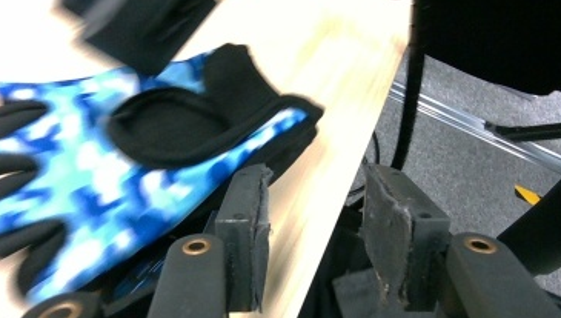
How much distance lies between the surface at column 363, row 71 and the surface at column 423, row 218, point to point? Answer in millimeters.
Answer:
Estimated: 156 mm.
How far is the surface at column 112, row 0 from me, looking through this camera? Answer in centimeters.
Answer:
The camera is 8.9 cm from the surface at column 112, row 0.
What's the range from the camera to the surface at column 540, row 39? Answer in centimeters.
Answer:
Roughly 119.6 cm.
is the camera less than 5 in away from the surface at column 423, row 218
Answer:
yep
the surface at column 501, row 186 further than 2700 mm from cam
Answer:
nope
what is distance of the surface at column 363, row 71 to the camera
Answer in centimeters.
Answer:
Around 21.1 cm.
